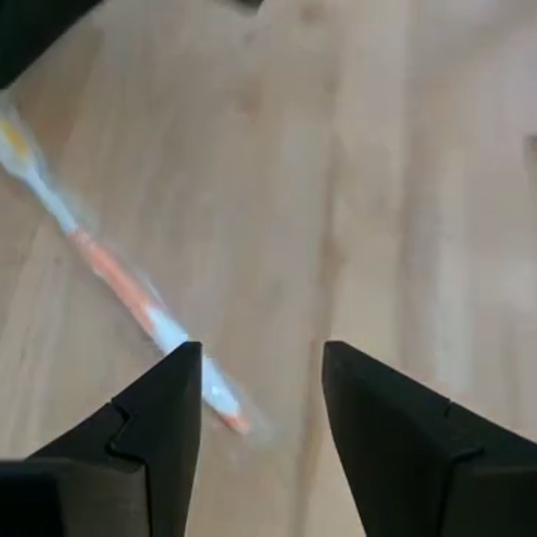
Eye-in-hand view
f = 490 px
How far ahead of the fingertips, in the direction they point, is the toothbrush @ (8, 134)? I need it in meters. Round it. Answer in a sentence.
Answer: The toothbrush @ (8, 134) lies ahead of the gripper tips, along the gripper axis, by 0.14 m.
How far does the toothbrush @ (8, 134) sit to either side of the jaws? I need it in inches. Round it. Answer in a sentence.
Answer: The horizontal offset in the image from the tool tip to the toothbrush @ (8, 134) is 4 in to the left.
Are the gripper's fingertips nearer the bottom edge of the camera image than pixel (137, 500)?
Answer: No.
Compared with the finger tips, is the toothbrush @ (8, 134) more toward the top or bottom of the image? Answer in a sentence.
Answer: The toothbrush @ (8, 134) is nearer the top of the image than the finger tips.
